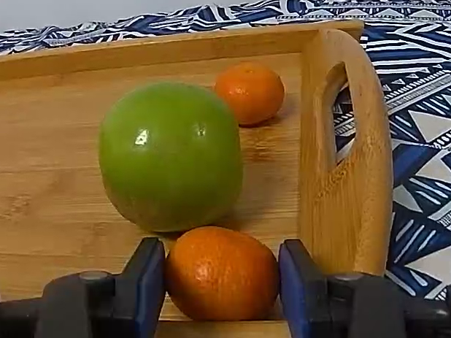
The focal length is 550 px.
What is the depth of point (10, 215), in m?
0.239
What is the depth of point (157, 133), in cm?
19.0
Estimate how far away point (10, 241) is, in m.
0.223
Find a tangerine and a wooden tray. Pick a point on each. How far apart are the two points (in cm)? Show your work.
Tangerine: at (222, 273), depth ≈ 15.1 cm
Wooden tray: at (25, 166), depth ≈ 27.6 cm
Gap in the image plane ≈ 10.7 cm
Depth gap = 27.6 - 15.1 = 12.5 cm
Straight-line distance = √(gap in the image plane² + depth gap²) = √(10.7² + 12.5²) = 16.5 cm
